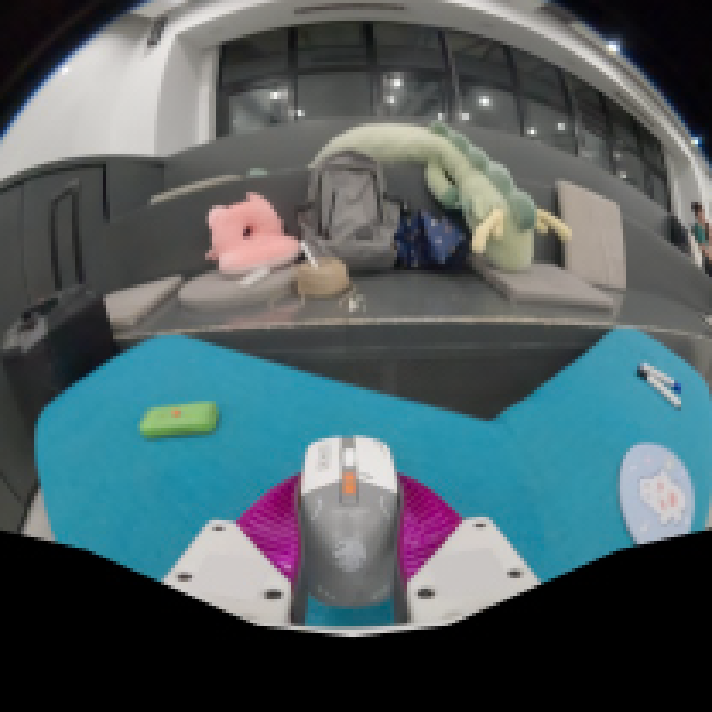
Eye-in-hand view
the surface at (405, 463) z distance from camera (centimeters) ... 28.8
point-to-point distance the surface at (162, 241)–the surface at (405, 463) (centimeters) ... 130.9
the surface at (563, 494) depth from viewpoint (centimeters) ... 22.2
farther item, the surface at (172, 453) vs the surface at (162, 241) ... surface at (162, 241)
line length the surface at (248, 128) to the surface at (563, 494) (centimeters) ... 298.0
camera range to the surface at (556, 364) (centimeters) ... 66.1
